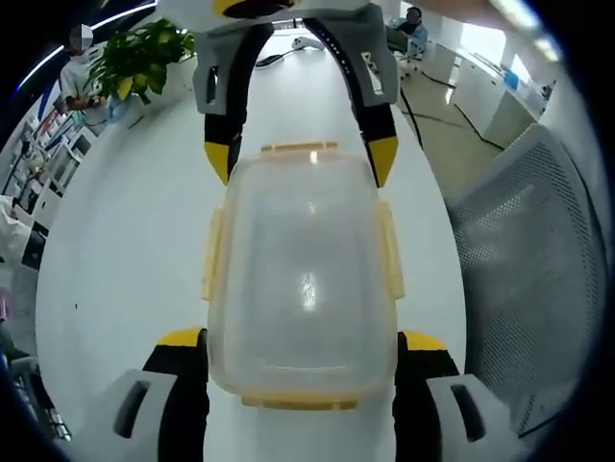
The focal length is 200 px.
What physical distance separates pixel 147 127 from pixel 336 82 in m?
0.489

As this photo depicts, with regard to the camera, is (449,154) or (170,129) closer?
(170,129)

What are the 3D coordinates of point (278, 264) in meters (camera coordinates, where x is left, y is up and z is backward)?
(0.019, -0.019, -0.151)

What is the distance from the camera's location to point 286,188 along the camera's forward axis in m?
0.174

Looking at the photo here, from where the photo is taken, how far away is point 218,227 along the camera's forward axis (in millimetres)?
136

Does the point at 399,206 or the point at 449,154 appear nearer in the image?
the point at 399,206

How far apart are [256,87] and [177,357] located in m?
0.486

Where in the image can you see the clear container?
(302, 278)

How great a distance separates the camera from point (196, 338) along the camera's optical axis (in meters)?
0.087

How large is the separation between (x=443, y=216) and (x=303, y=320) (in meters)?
0.192

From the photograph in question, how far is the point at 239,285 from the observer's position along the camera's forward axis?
143mm

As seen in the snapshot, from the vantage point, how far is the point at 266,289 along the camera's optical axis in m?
0.142

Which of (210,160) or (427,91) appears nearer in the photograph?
(210,160)

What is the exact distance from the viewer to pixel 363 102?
0.305ft

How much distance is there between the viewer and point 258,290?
142mm

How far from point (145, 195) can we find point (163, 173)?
46mm

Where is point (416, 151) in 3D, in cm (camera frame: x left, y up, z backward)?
(-16.0, 12.3, -23.7)

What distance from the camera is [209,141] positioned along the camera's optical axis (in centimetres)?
11.8
